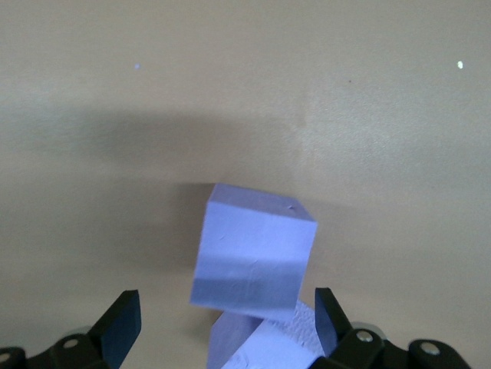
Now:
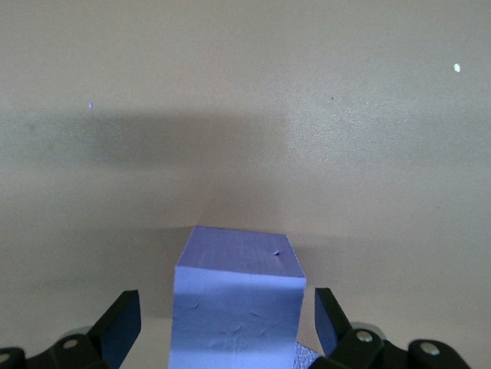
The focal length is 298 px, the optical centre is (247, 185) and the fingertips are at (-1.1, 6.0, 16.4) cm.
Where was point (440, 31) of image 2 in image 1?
[449, 31]
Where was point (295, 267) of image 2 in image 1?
[307, 216]
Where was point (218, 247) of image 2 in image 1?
[240, 196]
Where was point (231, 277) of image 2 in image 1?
[255, 215]
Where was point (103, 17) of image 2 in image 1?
out of view
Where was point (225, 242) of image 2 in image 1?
[246, 195]
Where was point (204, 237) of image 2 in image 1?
[227, 189]
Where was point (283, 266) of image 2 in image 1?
[297, 214]
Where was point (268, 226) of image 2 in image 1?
[282, 191]
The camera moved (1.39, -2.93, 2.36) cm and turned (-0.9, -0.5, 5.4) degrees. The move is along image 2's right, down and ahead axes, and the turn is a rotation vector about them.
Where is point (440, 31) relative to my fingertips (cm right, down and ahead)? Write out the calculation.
Same point in image 1: (449, 31)
Lens distortion: small
With the camera's turn undone = (449, 31) rotated by (0.9, 0.5, -5.4) degrees = (439, 5)
Parallax in y = 5 - 31 = -26 px
Pixels from centre = 5 - 185 = -180 px
Depth = (focal length * move down - pixels from centre * move ahead) / parallax = (298 * (-2.93) - (-180) * 2.36) / (-26) = (-873.14 - (-424.8)) / (-26) = -448.34 / (-26) = 17.2 cm
Right of the camera ≈ 11.3 cm
Down from the camera ≈ -9.0 cm
Offset = (right, down, depth) - fingertips = (11.3, -9.0, 17.2) - (-1.1, 6.0, 16.4) = (12.4, -15.0, 0.8) cm
Between the fingers? no
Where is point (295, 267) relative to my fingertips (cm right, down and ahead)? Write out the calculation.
Same point in image 1: (307, 216)
Lens distortion: small
With the camera's turn undone = (307, 216) rotated by (0.9, 0.5, -5.4) degrees = (312, 205)
Parallax in y = 205 - 267 = -62 px
Pixels from centre = 205 - 185 = 20 px
Depth = (focal length * move down - pixels from centre * move ahead) / parallax = (298 * (-2.93) - 20 * 2.36) / (-62) = (-873.14 - 47.2) / (-62) = -920.34 / (-62) = 14.8 cm
Right of the camera = (x - centre x) * depth / focal length = (295 - 247) * 14.8 / 298 = 2.4 cm
Down from the camera = (y - centre y) * depth / focal length = (267 - 185) * 14.8 / 298 = 4.1 cm
Offset = (right, down, depth) - fingertips = (2.4, 4.1, 14.8) - (-1.1, 6.0, 16.4) = (3.5, -1.9, -1.6) cm
Between the fingers? no
